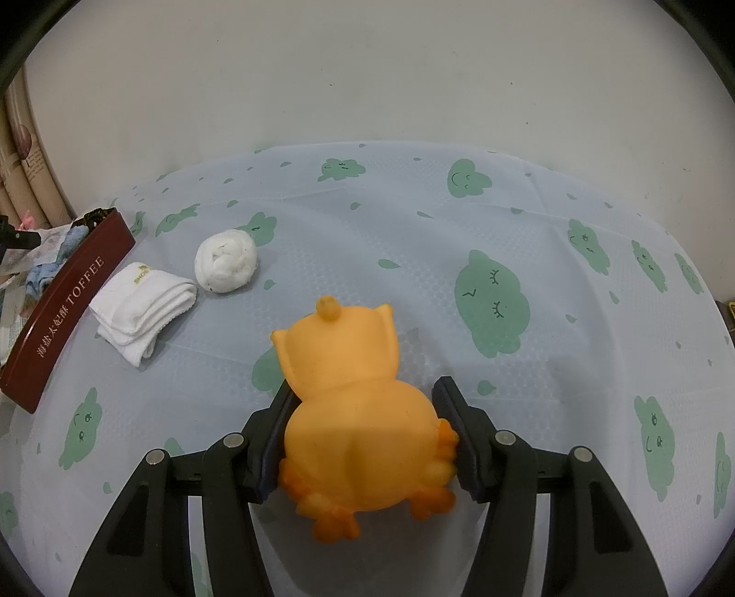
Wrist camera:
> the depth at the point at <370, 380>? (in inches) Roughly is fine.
4 in
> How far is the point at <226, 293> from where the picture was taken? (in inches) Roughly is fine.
7 in
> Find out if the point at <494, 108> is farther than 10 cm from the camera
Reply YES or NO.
YES
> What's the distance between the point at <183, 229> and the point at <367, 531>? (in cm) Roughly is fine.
29 cm
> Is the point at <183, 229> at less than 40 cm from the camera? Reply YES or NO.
YES
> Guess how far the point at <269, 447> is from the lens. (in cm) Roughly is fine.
7 cm
